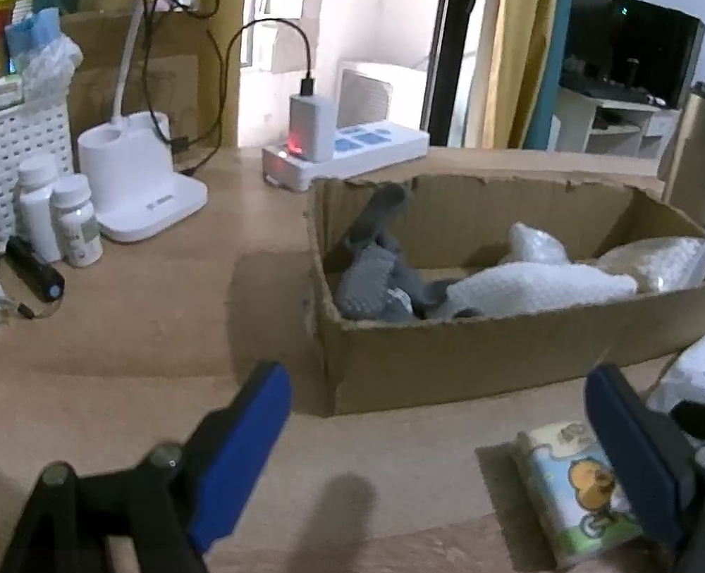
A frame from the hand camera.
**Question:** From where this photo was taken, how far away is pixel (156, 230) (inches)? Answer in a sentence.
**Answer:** Seen from the camera, pixel (156, 230) lies at a depth of 12.5in.

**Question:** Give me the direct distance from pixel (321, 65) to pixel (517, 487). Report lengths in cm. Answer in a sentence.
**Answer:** Pixel (321, 65) and pixel (517, 487) sit about 252.9cm from each other.

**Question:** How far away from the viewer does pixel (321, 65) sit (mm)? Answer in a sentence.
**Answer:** The distance from the camera to pixel (321, 65) is 2283mm.

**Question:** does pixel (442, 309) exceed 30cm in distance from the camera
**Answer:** No.

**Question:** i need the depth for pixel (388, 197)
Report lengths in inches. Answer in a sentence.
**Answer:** Seen from the camera, pixel (388, 197) lies at a depth of 10.0in.

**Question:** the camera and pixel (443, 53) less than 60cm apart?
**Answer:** No.

